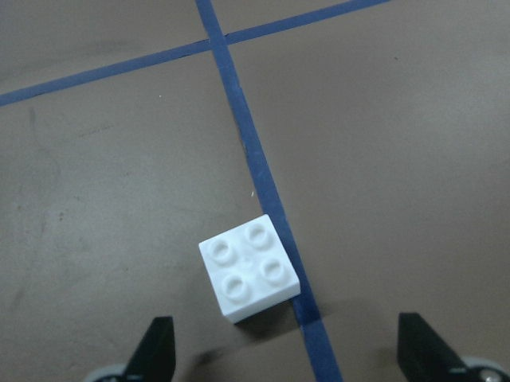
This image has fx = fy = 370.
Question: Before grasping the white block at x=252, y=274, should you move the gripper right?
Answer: no

